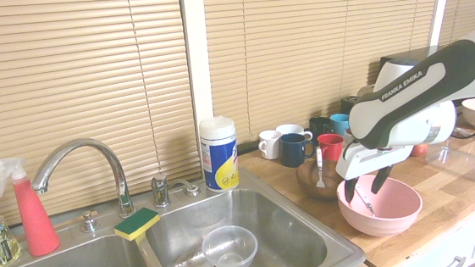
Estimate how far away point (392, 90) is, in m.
0.52
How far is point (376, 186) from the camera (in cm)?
83.3
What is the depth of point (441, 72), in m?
0.44
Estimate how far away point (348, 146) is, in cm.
69.9
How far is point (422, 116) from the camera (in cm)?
55.9
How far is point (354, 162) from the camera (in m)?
0.71
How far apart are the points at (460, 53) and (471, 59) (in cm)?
1.6
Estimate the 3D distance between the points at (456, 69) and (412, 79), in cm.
6.5
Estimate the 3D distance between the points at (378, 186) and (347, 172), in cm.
16.4
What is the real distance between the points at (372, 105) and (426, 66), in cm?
11.1
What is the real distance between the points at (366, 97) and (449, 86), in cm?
15.6
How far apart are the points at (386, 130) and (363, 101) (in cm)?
6.9
